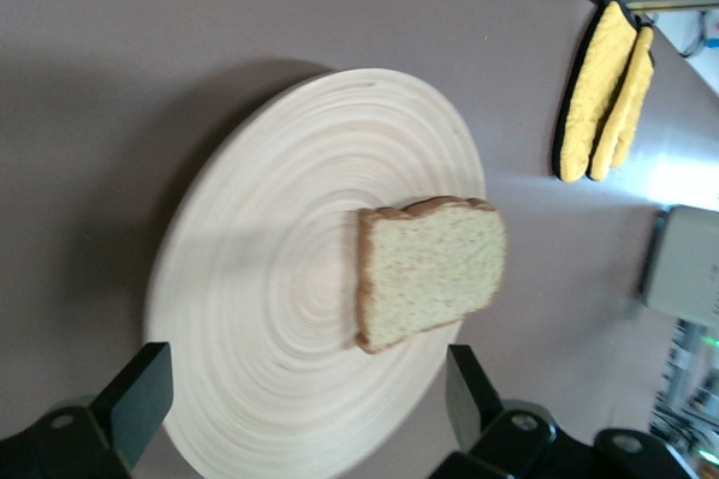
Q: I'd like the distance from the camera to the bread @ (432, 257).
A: 38.4 cm
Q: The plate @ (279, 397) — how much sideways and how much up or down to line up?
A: left by 3.2 cm and down by 9.8 cm
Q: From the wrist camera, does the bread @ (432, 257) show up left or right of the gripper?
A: right
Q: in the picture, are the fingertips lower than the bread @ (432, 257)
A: yes
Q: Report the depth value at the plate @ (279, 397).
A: 33.5 cm
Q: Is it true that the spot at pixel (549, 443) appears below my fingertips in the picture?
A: yes
